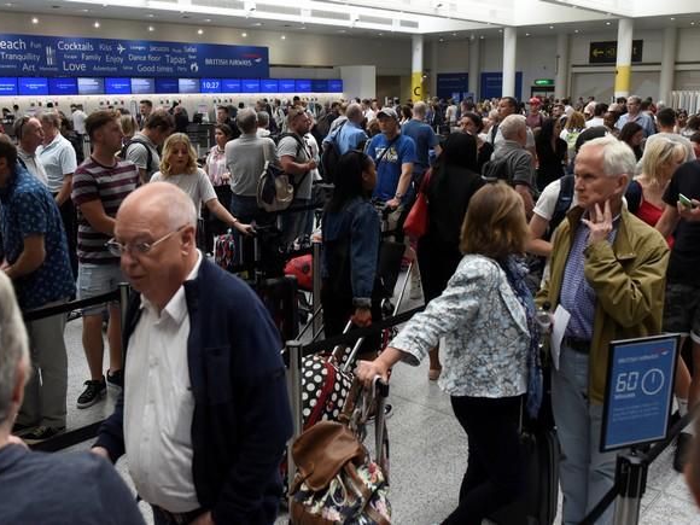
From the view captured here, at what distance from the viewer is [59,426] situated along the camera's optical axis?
4.19 m

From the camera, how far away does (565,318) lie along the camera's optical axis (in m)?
2.59

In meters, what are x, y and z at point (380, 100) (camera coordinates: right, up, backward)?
(1.61, 8.49, -36.51)

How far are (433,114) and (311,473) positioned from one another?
17.9 metres

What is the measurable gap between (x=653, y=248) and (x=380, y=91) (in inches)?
1415

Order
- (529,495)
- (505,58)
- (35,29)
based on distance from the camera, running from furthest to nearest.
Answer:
1. (505,58)
2. (35,29)
3. (529,495)

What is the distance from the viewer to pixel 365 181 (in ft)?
13.0

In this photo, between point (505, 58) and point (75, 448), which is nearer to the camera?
point (75, 448)

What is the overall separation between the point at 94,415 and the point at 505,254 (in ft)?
10.2

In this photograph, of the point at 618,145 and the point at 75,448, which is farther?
the point at 75,448

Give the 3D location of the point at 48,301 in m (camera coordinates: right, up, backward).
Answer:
(-1.74, -0.22, -4.00)

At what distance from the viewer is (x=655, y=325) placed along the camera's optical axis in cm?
260

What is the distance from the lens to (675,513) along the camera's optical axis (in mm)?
3327

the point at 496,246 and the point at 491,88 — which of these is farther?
the point at 491,88

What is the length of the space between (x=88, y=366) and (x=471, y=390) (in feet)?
11.1

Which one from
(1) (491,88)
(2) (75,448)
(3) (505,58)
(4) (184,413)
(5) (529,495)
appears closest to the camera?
(4) (184,413)

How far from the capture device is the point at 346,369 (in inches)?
135

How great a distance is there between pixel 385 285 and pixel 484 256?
1.83m

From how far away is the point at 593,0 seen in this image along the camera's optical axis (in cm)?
2205

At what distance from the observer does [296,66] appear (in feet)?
104

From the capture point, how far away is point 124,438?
2.05m

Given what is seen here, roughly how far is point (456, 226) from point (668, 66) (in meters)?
29.1

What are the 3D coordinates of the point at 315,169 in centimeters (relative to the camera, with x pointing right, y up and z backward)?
(-39, 104, -781)
